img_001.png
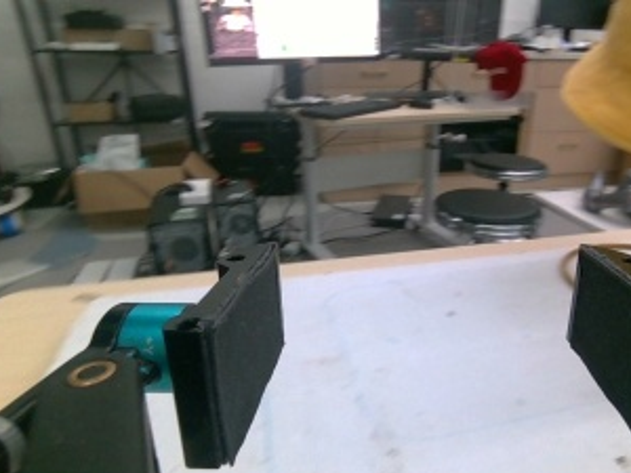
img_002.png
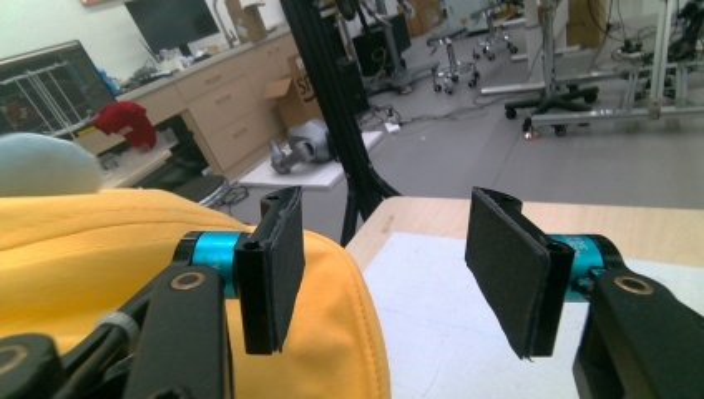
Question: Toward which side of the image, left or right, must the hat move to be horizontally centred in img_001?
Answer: left

